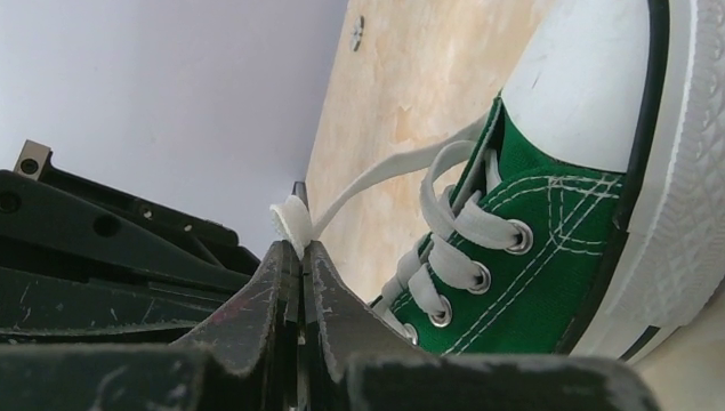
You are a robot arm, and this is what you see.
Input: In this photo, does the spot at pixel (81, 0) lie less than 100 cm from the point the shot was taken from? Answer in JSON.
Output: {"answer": true}
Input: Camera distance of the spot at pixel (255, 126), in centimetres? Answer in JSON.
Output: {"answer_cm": 75.8}
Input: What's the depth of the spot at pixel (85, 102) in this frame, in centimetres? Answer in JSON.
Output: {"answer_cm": 69.0}
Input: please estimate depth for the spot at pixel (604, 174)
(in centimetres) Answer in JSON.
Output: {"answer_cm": 12.1}
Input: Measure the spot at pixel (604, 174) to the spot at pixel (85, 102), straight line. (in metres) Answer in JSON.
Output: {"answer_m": 0.753}
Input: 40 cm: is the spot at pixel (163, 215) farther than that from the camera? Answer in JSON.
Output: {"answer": false}
